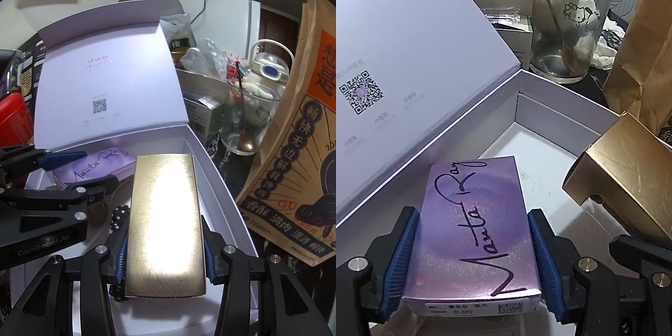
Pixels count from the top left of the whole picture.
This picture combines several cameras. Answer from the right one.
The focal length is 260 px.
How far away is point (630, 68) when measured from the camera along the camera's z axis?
201 millimetres

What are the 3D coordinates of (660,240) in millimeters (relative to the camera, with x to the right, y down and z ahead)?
(73, 34, 103)

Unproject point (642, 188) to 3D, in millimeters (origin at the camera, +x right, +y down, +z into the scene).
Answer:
(63, 10, 108)

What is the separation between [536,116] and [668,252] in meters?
0.15

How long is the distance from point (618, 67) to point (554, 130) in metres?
0.09

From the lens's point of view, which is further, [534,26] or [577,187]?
[534,26]

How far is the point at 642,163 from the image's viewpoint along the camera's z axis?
11.4cm

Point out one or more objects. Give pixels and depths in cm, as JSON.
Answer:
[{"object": "purple box", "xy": [475, 233], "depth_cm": 10.9}]

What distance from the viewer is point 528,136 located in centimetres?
22.1

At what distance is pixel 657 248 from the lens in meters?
0.10

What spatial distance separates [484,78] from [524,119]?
0.209ft

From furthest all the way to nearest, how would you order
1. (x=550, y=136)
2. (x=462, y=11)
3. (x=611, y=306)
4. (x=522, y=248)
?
(x=550, y=136) → (x=462, y=11) → (x=522, y=248) → (x=611, y=306)

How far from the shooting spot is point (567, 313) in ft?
0.23

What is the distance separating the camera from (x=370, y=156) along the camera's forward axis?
0.397 ft

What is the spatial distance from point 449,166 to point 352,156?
54mm

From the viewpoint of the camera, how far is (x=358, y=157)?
0.385ft

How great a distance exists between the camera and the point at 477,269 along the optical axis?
0.316 ft

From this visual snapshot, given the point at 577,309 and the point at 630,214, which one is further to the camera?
the point at 630,214
